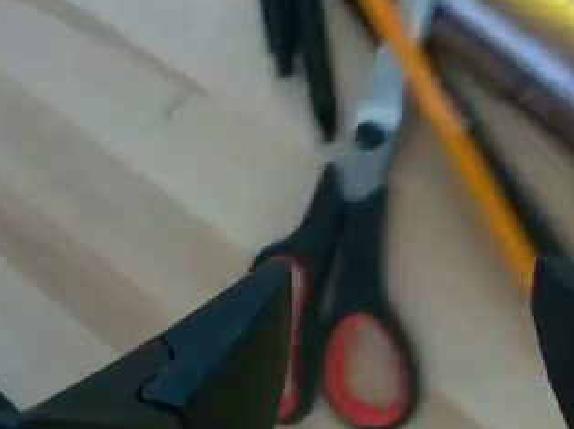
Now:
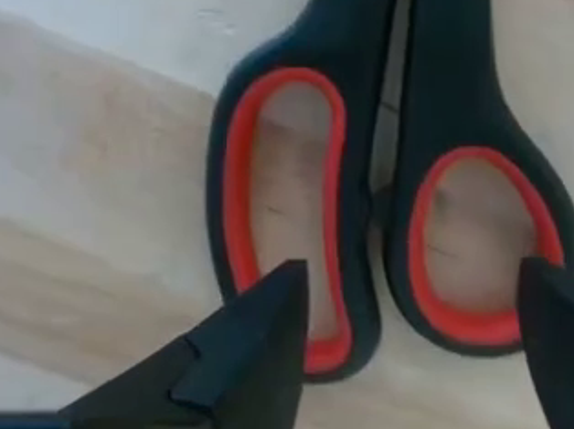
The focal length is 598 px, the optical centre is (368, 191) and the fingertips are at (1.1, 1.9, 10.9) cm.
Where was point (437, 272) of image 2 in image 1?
[348, 378]
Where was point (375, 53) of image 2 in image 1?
[329, 255]
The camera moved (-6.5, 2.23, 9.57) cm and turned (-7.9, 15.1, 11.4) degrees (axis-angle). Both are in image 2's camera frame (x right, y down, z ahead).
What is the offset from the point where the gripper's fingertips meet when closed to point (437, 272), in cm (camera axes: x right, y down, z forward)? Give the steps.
In image 1: (348, 378)
Lens distortion: small
With the camera's turn undone = (348, 378) rotated by (7.9, -15.1, -11.4) degrees = (220, 312)
Parallax in x = 220 − 437 = -217 px
Pixels from centre = 220 − 368 = -148 px
Depth = (focal length × move right − pixels from centre × move ahead) / parallax = (598 × (-6.5) − (-148) × 9.57) / (-217) = (-3887 − (-1416.36)) / (-217) = -2470.64 / (-217) = 11.4 cm
Right of the camera = (x − centre x) × depth / focal length = (437 − 368) × 11.4 / 598 = 1.3 cm
Down from the camera = (y − centre y) × depth / focal length = (272 − 191) × 11.4 / 598 = 1.5 cm
From the fingertips = (right, down, depth) − fingertips = (1.3, 1.5, 11.4) − (1.1, 1.9, 10.9) = (0.2, -0.4, 0.5) cm
Would the fingertips close on that exact spot? maybe
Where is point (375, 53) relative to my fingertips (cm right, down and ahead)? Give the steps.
In image 1: (329, 255)
Lens distortion: small
With the camera's turn undone = (329, 255) rotated by (7.9, -15.1, -11.4) degrees = (172, 196)
Parallax in x = 172 − 375 = -203 px
Pixels from centre = 172 − 368 = -196 px
Depth = (focal length × move right − pixels from centre × move ahead) / parallax = (598 × (-6.5) − (-196) × 9.57) / (-203) = (-3887 − (-1875.72)) / (-203) = -2011.28 / (-203) = 9.9 cm
Right of the camera = (x − centre x) × depth / focal length = (375 − 368) × 9.9 / 598 = 0.1 cm
Down from the camera = (y − centre y) × depth / focal length = (53 − 191) × 9.9 / 598 = -2.3 cm
From the fingertips = (right, down, depth) − fingertips = (0.1, -2.3, 9.9) − (1.1, 1.9, 10.9) = (-1.0, -4.2, -1.0) cm
Would the fingertips close on that exact spot? no
